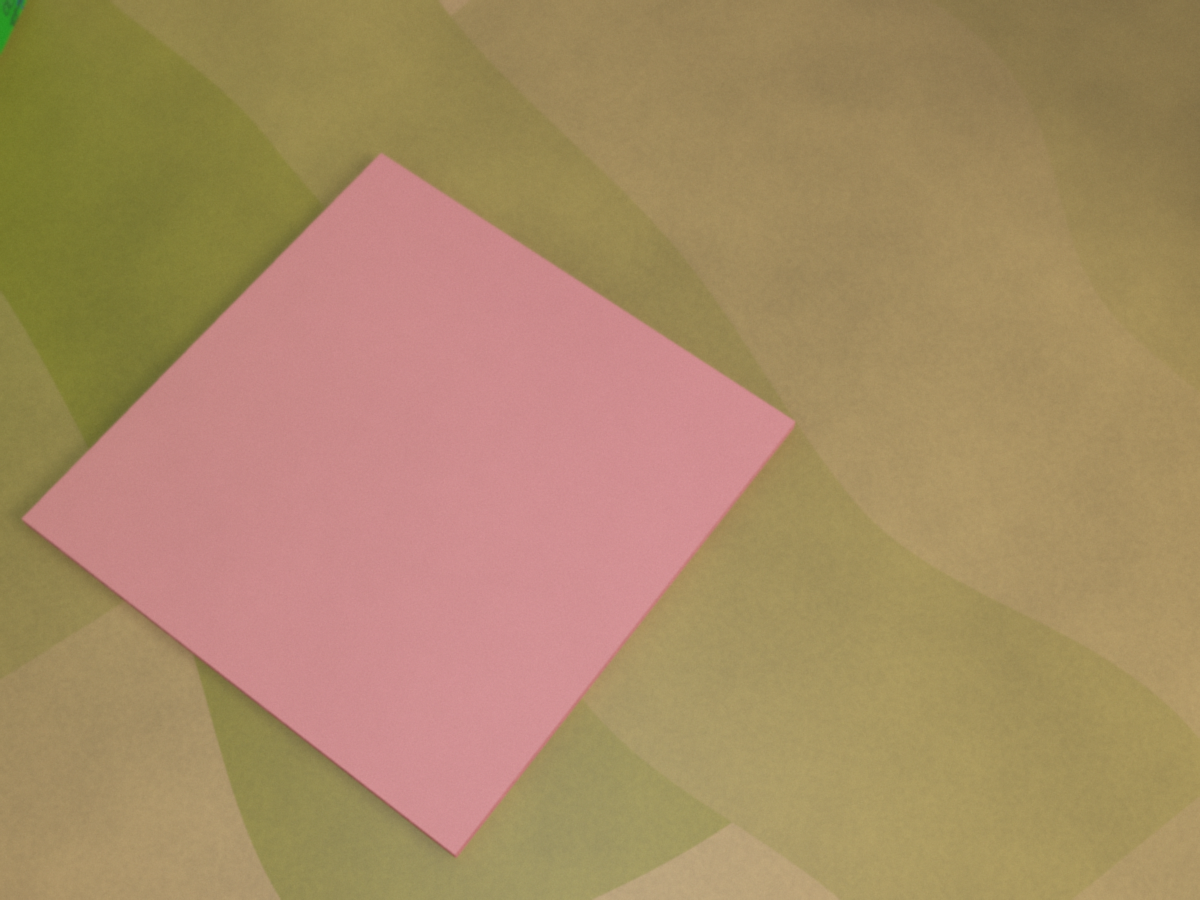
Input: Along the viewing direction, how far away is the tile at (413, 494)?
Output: 249mm.
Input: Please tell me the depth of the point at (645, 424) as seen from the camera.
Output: 254mm.
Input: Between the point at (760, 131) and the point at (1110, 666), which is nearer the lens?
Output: The point at (1110, 666).
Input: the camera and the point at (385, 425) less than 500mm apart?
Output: Yes.
